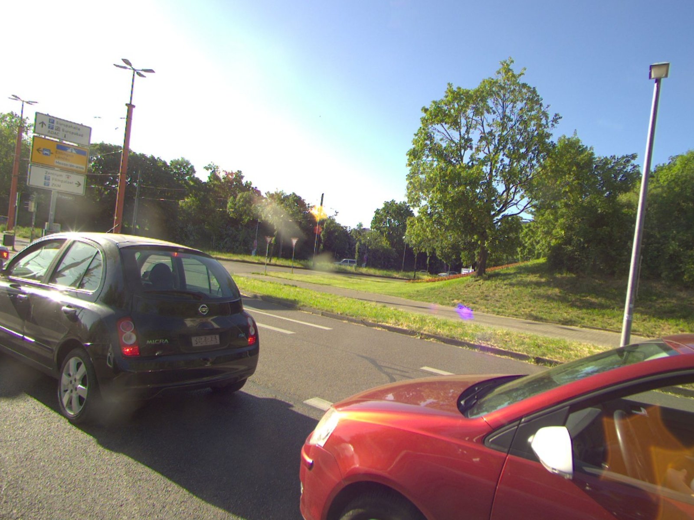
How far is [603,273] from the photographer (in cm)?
1945

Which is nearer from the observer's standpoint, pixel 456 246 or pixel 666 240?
pixel 666 240

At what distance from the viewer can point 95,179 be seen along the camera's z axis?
66.0 m

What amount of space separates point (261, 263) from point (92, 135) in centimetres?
2546

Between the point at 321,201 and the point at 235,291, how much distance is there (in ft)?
151

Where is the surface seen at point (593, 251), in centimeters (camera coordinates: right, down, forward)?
(1150, -41, 1931)

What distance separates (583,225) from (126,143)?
95.2 ft

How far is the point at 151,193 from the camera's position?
64.5 m

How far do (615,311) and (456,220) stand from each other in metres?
8.35

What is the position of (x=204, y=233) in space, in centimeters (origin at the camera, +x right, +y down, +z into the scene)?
(-2406, -427, 7457)

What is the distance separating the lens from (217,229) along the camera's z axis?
71.8 metres

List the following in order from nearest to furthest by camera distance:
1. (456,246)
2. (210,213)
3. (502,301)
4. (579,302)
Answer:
(579,302)
(502,301)
(456,246)
(210,213)

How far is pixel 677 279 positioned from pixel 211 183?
2823 inches

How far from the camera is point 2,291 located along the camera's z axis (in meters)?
4.52

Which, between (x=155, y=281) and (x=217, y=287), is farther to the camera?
(x=155, y=281)

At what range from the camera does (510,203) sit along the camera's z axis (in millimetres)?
23368

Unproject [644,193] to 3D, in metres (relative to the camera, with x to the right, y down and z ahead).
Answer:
(6.43, -1.37, 8.90)

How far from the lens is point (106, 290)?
3.67m

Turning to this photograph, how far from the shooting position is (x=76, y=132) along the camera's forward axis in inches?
845

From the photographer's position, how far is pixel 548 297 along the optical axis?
60.6 ft

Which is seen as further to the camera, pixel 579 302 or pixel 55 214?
pixel 55 214

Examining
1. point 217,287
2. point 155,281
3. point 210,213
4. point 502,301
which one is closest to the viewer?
point 217,287

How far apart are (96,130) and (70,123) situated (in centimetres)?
108
